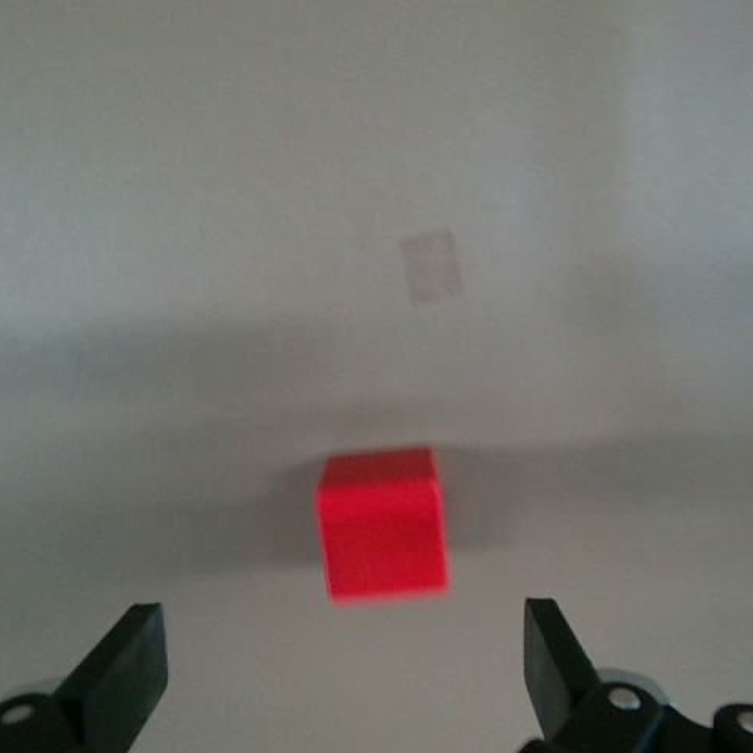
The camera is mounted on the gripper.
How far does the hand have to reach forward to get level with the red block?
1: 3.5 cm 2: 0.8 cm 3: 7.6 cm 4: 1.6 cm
3: 7.6 cm
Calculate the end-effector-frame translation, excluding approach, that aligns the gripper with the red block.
0.9 cm right, 0.1 cm up
